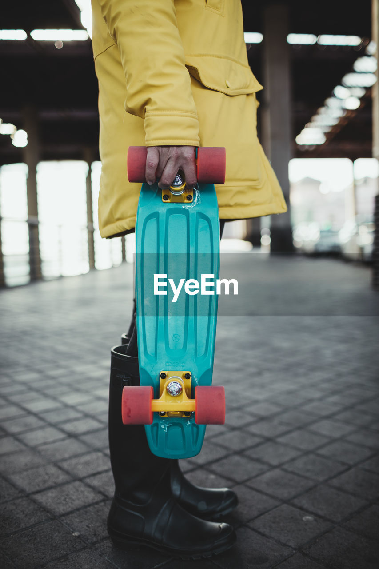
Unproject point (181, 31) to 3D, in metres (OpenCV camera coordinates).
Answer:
(-0.02, -0.69, 1.28)

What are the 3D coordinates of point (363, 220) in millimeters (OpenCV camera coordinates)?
(7335, -2692, 19750)

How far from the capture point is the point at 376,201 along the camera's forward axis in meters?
6.87

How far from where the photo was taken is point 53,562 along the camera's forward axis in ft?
4.40

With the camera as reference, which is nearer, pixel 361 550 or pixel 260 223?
pixel 361 550

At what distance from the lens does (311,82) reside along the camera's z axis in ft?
67.6

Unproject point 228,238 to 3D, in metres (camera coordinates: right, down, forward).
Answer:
(4.60, -5.53, 55.72)

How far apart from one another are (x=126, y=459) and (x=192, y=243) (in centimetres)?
69

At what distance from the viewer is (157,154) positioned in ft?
3.83

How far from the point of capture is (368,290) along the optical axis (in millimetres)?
7152

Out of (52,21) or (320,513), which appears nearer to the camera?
(320,513)

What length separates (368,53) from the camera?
58.0 ft

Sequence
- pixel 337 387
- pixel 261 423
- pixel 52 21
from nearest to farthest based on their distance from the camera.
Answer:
pixel 261 423
pixel 337 387
pixel 52 21

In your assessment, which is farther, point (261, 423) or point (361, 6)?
point (361, 6)

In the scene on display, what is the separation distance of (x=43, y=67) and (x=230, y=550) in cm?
1710

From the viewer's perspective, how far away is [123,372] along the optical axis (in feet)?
4.52

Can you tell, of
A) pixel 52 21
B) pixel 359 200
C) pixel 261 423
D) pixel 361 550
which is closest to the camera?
pixel 361 550

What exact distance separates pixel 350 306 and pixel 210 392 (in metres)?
5.02

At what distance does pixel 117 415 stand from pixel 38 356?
2.54 m

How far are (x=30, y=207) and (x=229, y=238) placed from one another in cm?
3905

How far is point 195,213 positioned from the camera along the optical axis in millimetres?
1231

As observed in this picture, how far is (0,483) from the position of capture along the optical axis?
1.79 meters

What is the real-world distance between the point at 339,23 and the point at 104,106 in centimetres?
1744
